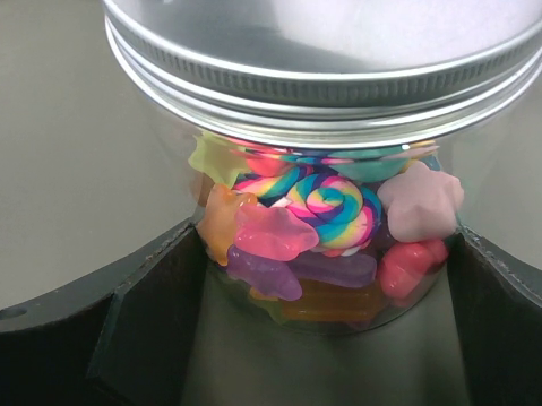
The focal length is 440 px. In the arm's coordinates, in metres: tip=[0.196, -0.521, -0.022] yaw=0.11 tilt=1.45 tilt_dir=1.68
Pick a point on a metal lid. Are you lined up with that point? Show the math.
Metal lid: pixel (332, 26)
Where the gripper would land if lowered vertically: (326, 233)
Error right in the picture: about 0.003 m
Error up in the picture: about -0.008 m (as if seen from straight overhead; perspective puts the point's pixel above the landing spot)
Picture right, in the arm's axes = (cos(yaw), sin(yaw)) = (cos(0.11), sin(0.11)) = (0.994, 0.110)
Picture up, in the arm's axes = (-sin(yaw), cos(yaw)) = (-0.110, 0.994)
Move = error right * picture right + error up * picture up = 0.003 * (0.994, 0.110) + (-0.008) * (-0.110, 0.994) = (0.004, -0.008) m
Goal = tip + move = (0.196, -0.521) + (0.004, -0.008) = (0.200, -0.529) m
Distance to move = sqrt(0.004^2 + (-0.008)^2) = 0.009 m
Lined up (within 0.02 m)? 0.009 < 0.02, so yes
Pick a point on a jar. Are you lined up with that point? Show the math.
Jar: pixel (324, 80)
Where the gripper would land if lowered vertically: (326, 233)
Error right in the picture: about 0.002 m
Error up in the picture: about -0.019 m (as if seen from straight overhead; perspective puts the point's pixel above the landing spot)
Picture right, in the arm's axes = (cos(yaw), sin(yaw)) = (cos(0.11), sin(0.11)) = (0.994, 0.110)
Picture up, in the arm's axes = (-sin(yaw), cos(yaw)) = (-0.110, 0.994)
Move = error right * picture right + error up * picture up = 0.002 * (0.994, 0.110) + (-0.019) * (-0.110, 0.994) = (0.004, -0.019) m
Goal = tip + move = (0.196, -0.521) + (0.004, -0.019) = (0.200, -0.540) m
Distance to move = sqrt(0.004^2 + (-0.019)^2) = 0.019 m
Lined up (within 0.02 m)? 0.019 < 0.02, so yes
